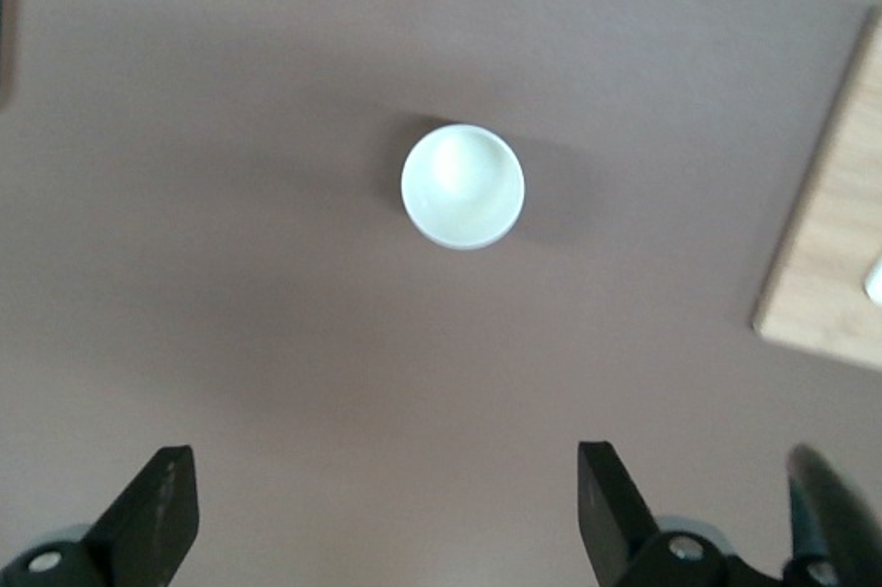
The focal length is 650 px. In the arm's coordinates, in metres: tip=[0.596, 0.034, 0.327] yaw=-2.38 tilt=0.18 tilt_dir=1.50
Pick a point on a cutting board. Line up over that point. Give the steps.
Cutting board: at (877, 164)
Where the gripper would land: (462, 214)
Offset right in the picture ≈ 0.278 m
Offset up in the picture ≈ 0.024 m
Picture right, in the arm's axes = (cos(yaw), sin(yaw)) = (cos(-2.38), sin(-2.38)) = (-0.724, -0.690)
Picture up, in the arm's axes = (-sin(yaw), cos(yaw)) = (0.690, -0.724)
Move = offset right × picture right + offset up × picture up = 0.278 × (-0.724, -0.690) + 0.024 × (0.690, -0.724) = (-0.185, -0.209) m
Target = tip + move = (0.596, 0.034) + (-0.185, -0.209) = (0.411, -0.175) m
Length of the move = √((-0.185)² + (-0.209)²) = 0.279 m
Lined up before moving (within 0.02 m)? 0.279 ≥ 0.02, so no
